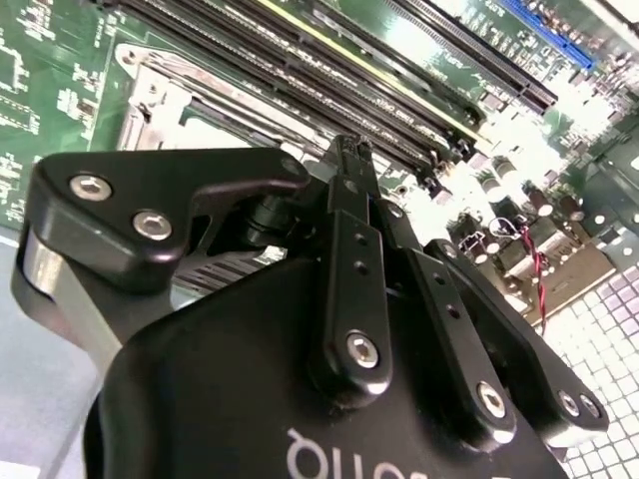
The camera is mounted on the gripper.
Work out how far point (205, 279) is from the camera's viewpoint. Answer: Somewhere near 22.2 cm.
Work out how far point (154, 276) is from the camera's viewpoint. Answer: Somewhere near 7.3 cm.
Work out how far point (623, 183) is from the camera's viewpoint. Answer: Somewhere near 16.2 cm.
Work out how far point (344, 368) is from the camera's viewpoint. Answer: Somewhere near 6.4 cm.
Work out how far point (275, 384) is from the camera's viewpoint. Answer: Somewhere near 6.4 cm.
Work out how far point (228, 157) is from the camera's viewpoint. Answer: Somewhere near 10.5 cm.
